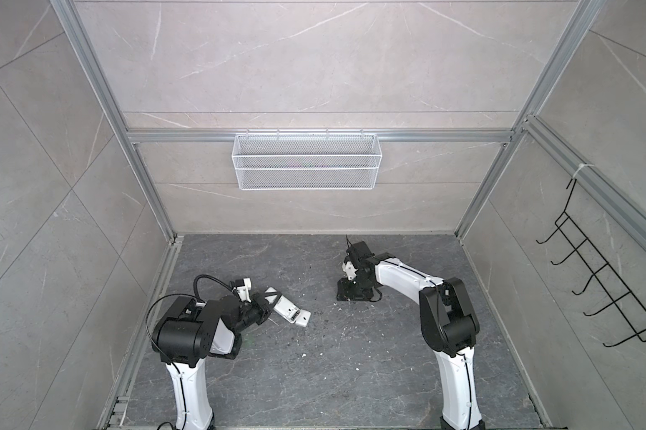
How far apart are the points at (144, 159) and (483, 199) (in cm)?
118.8
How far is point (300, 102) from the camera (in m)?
0.870
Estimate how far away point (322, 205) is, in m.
1.158
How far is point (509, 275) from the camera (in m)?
1.007
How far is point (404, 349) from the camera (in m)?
0.925
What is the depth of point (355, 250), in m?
0.867
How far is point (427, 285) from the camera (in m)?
0.618
